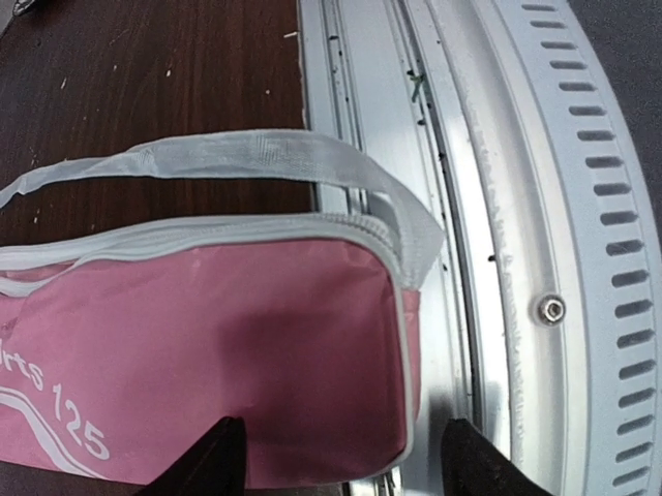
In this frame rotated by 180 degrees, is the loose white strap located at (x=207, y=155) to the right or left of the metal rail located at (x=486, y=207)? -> Right.
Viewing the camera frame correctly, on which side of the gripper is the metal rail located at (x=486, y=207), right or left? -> Right.
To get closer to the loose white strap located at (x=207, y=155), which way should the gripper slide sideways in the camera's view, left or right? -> Left.
